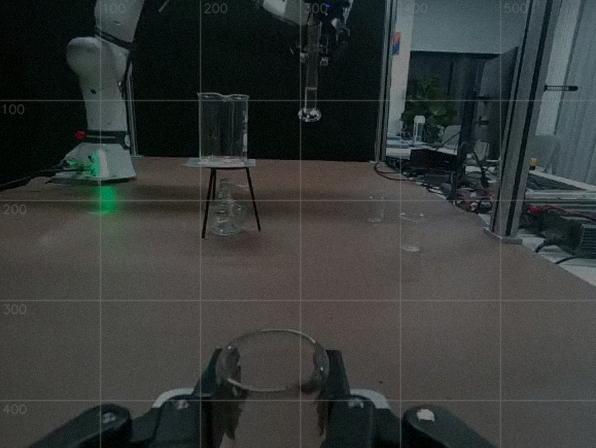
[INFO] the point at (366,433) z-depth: 9 cm
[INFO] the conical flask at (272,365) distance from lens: 15 cm
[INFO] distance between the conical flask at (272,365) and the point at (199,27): 188 cm
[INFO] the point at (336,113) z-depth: 185 cm
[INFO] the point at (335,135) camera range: 188 cm
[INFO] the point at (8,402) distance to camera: 31 cm
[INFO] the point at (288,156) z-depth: 191 cm
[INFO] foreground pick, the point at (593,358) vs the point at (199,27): The point at (593,358)
